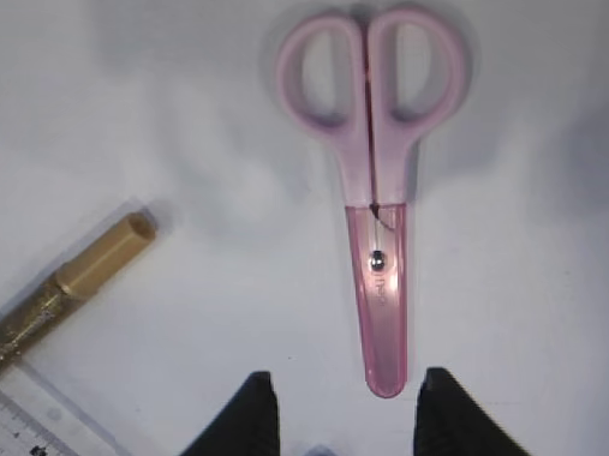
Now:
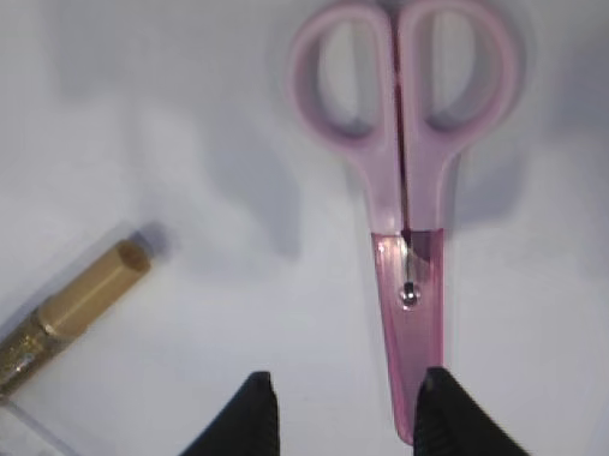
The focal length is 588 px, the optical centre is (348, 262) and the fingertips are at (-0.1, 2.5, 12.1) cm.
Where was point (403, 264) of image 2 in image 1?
[372, 233]
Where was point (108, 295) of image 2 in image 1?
[119, 259]
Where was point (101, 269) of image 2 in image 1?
[113, 235]
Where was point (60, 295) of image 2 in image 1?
[76, 259]
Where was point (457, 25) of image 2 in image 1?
[416, 33]
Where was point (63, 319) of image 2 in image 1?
[78, 280]
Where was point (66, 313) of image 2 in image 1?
[81, 275]
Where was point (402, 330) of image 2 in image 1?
[373, 293]
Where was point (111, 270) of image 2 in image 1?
[122, 237]
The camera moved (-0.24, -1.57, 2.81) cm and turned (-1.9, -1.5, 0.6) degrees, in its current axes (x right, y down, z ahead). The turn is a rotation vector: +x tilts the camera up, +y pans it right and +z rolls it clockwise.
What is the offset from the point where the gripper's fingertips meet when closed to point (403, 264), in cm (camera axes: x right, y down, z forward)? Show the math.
In image 1: (372, 233)
Lens distortion: small
Without the rotation = (372, 233) rotated by (1.9, 1.5, -0.6) degrees = (387, 213)
Disparity in y = 213 − 264 = -51 px
Pixels from centre = 213 − 262 = -49 px
Depth = (focal length × move down − pixels from centre × move ahead) / disparity = (588 × (-1.57) − (-49) × 2.81) / (-51) = (-923.16 − (-137.69)) / (-51) = -785.47 / (-51) = 15.4 cm
Right of the camera = (x − centre x) × depth / focal length = (403 − 348) × 15.4 / 588 = 1.4 cm
Down from the camera = (y − centre y) × depth / focal length = (264 − 262) × 15.4 / 588 = 0.1 cm
From the fingertips = (right, down, depth) − fingertips = (1.4, 0.1, 15.4) − (-0.1, 2.5, 12.1) = (1.5, -2.4, 3.3) cm
Is that point where the fingertips would close? no
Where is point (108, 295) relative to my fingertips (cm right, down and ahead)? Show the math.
In image 1: (119, 259)
Lens distortion: small
Without the rotation = (119, 259) rotated by (1.9, 1.5, -0.6) degrees = (136, 242)
Disparity in y = 242 − 295 = -53 px
Pixels from centre = 242 − 262 = -20 px
Depth = (focal length × move down − pixels from centre × move ahead) / disparity = (588 × (-1.57) − (-20) × 2.81) / (-53) = (-923.16 − (-56.2)) / (-53) = -866.96 / (-53) = 16.4 cm
Right of the camera = (x − centre x) × depth / focal length = (108 − 348) × 16.4 / 588 = -6.7 cm
Down from the camera = (y − centre y) × depth / focal length = (295 − 262) × 16.4 / 588 = 0.9 cm
From the fingertips = (right, down, depth) − fingertips = (-6.7, 0.9, 16.4) − (-0.1, 2.5, 12.1) = (-6.6, -1.6, 4.3) cm
Is that point where the fingertips would close? no
